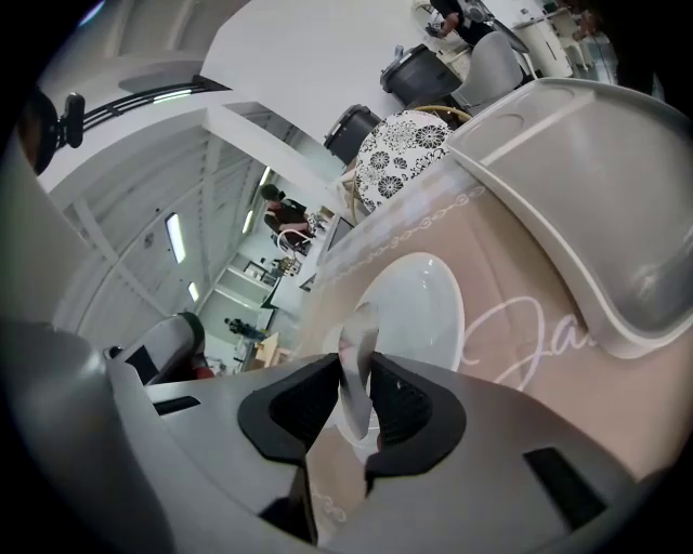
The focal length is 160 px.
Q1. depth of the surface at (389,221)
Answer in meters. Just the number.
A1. 0.258

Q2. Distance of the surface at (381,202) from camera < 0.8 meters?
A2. Yep

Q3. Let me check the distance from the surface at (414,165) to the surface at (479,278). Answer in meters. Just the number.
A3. 0.504

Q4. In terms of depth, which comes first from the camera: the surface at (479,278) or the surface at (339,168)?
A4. surface at (479,278)

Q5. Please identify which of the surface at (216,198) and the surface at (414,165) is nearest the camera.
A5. surface at (414,165)

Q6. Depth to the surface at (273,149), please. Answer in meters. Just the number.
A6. 1.262

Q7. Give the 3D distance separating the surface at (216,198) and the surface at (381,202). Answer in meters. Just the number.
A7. 3.671

